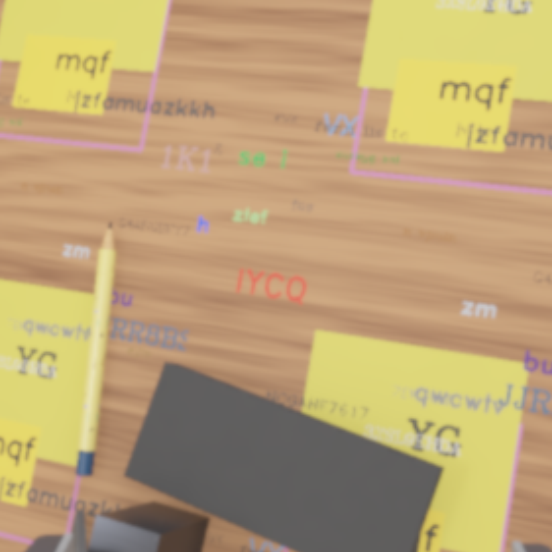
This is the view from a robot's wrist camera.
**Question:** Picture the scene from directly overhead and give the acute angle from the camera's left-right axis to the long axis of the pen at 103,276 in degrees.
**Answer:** 85°.

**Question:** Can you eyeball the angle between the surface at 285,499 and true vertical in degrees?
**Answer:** 90°.

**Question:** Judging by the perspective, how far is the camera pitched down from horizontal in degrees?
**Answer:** 72°.

